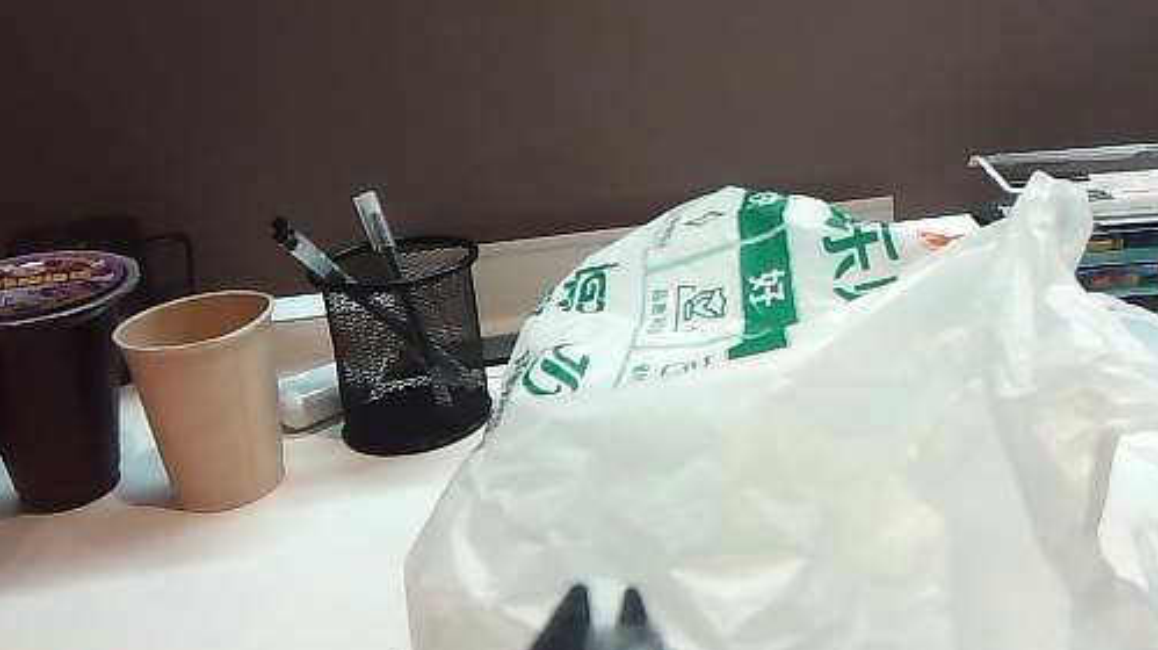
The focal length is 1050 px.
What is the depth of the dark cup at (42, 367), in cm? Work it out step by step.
True size ~ 13.3 cm
Edges: (42, 251), (42, 514)
Size in pixels = 514 - 251 = 263 px
Depth = focal length * true size / size in pixels = 1050 * 13.3 / 263 = 53.1 cm
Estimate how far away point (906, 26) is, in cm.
78.3
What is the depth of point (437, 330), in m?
0.573
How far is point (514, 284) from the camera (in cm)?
75.0
